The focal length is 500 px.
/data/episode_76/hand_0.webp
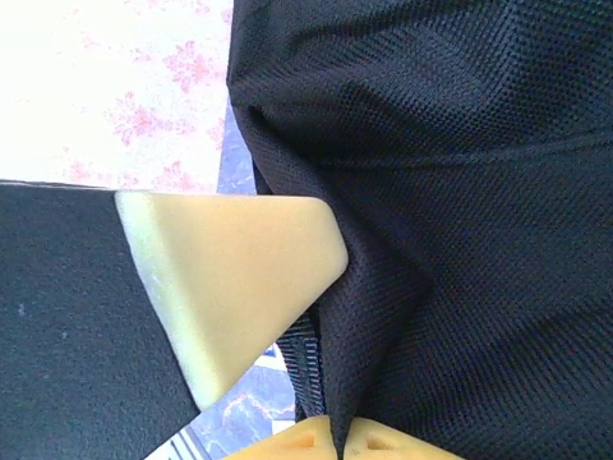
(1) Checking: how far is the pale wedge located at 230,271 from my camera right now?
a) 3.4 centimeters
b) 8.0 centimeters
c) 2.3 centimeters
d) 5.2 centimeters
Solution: b)
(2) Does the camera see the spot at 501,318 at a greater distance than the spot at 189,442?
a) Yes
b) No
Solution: b)
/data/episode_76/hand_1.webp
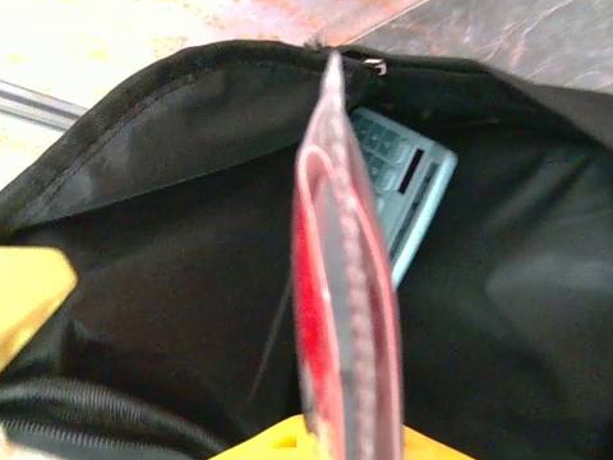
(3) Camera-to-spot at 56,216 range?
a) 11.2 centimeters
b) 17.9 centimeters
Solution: b)
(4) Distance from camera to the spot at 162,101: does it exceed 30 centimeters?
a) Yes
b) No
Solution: b)
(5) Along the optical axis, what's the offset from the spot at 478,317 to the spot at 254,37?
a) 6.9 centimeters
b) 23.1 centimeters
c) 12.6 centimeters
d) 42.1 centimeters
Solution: b)
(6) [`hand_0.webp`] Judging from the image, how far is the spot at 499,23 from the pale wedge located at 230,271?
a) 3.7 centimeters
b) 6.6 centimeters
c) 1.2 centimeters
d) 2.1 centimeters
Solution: b)
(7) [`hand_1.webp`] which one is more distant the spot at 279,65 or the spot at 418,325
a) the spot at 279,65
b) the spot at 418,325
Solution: b)
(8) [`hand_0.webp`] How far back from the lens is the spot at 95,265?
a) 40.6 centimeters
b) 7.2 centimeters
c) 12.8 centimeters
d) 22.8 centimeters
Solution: b)
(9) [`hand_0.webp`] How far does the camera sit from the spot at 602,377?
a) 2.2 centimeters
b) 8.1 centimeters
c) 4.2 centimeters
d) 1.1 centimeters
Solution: b)
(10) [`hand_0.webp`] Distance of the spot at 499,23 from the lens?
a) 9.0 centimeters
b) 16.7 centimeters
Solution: a)
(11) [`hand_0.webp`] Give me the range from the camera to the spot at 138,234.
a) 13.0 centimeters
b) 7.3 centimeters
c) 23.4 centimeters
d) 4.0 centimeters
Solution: b)
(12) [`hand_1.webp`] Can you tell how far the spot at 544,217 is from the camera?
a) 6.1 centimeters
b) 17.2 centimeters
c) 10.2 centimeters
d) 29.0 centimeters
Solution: d)
